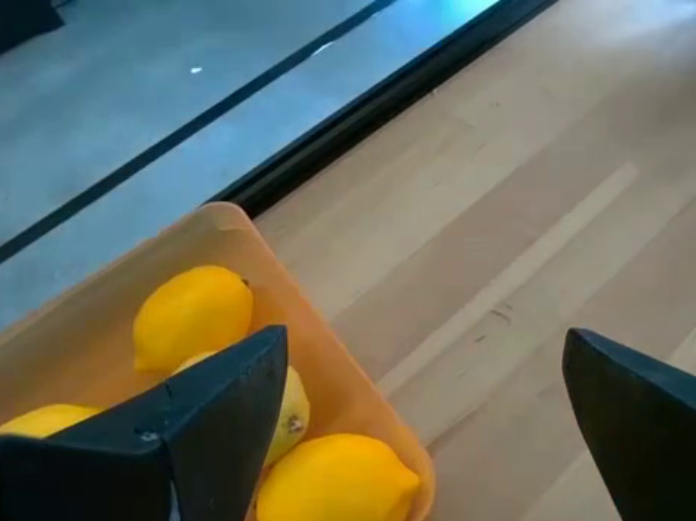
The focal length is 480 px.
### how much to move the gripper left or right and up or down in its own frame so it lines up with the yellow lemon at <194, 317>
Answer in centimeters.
Left 10.2cm, down 5.0cm.

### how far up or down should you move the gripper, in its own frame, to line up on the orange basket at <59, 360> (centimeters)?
Down 8.2cm.

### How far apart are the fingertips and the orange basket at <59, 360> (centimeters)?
About 24.5cm.

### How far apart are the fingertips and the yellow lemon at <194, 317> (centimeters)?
About 16.8cm.

